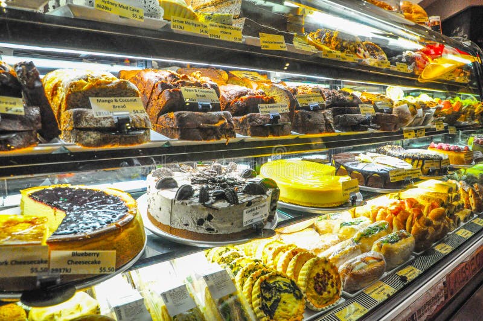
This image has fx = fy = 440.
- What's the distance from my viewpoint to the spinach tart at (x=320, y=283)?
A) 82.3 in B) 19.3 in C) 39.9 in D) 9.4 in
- C
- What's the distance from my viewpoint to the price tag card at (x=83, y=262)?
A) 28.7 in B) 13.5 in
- A
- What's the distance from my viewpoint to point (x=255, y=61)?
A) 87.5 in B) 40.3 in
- B
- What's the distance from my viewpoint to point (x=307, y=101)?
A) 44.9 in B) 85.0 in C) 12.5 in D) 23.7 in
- A
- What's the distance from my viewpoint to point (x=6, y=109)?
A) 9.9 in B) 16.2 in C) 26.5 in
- C
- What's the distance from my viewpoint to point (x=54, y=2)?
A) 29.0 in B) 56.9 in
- A
